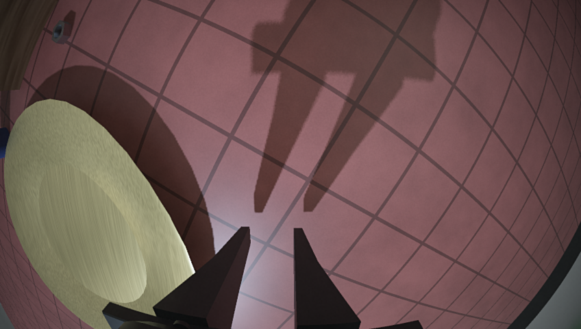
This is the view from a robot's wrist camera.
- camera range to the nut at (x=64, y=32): 96 mm.
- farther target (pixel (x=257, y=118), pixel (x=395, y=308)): Pixel (x=395, y=308).
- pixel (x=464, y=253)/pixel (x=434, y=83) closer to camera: Pixel (x=434, y=83).
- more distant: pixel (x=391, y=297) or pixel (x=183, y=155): Pixel (x=391, y=297).
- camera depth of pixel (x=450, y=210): 142 mm.
